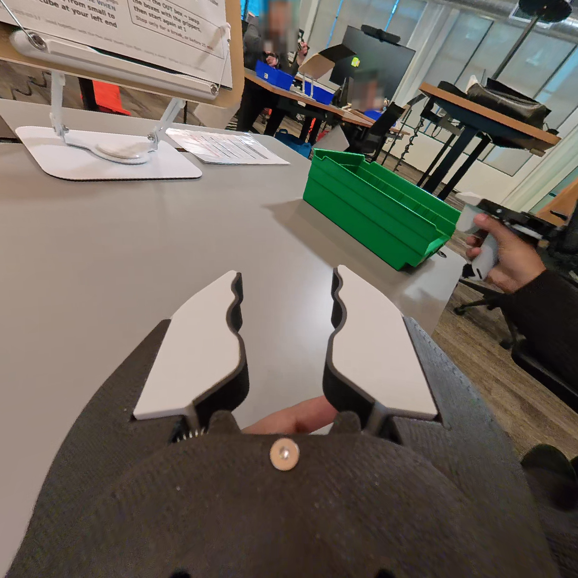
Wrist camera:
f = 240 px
**Question:** Is it the white stand seen at <106, 153> or the point at <318, 449> that's farther from the camera? Answer in a sentence.
**Answer:** Ranking the white stand seen at <106, 153> and the point at <318, 449> by depth, the farther comes out as the white stand seen at <106, 153>.

**Question:** How far away from the viewer does the point at <456, 240> sit? Answer in inches. Roughly is fine. Tell me briefly.
**Answer:** The camera depth at the point at <456, 240> is 127 inches.

**Question:** Let me know the depth of the bare grey table seen at <156, 234>. Answer in inches. Roughly is fine. Answer in a sentence.
**Answer:** Along the camera's viewing axis, the bare grey table seen at <156, 234> is 12 inches out.

**Question:** Checking: how far is the printed sheet seen at <225, 147> from my camera right now? Answer in inches. Roughly is fine. Answer in a sentence.
**Answer:** Seen from the camera, the printed sheet seen at <225, 147> lies at a depth of 25 inches.

**Question:** Find the distance between the green bin seen at <375, 203> and the camera. Answer in inches. Roughly is fine. Answer in a sentence.
**Answer:** In this image, the depth of the green bin seen at <375, 203> is roughly 17 inches.

**Question:** Which sits in front relative to the camera, the point at <133, 101> or the point at <242, 269>? Answer in a sentence.
**Answer:** Of the two, the point at <133, 101> and the point at <242, 269>, the one nearest the camera is the point at <242, 269>.

